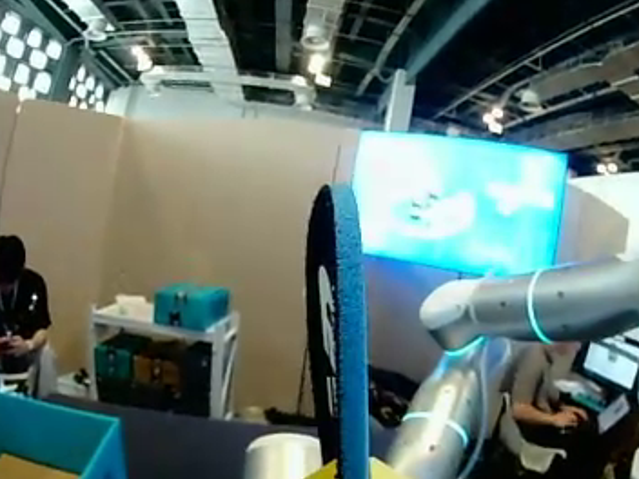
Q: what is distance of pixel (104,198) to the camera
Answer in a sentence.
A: Pixel (104,198) sits 2.24 m from the camera.
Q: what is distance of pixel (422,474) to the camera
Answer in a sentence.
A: Pixel (422,474) sits 0.39 m from the camera.
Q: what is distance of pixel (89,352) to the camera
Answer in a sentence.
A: Pixel (89,352) sits 1.75 m from the camera.
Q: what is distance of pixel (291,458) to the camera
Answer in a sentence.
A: Pixel (291,458) sits 0.31 m from the camera.
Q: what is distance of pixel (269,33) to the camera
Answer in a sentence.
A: Pixel (269,33) sits 6.43 m from the camera.
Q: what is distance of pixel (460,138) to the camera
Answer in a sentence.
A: Pixel (460,138) sits 1.68 m from the camera.
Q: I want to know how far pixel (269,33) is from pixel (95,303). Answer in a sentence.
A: The distance of pixel (269,33) from pixel (95,303) is about 6.00 m.
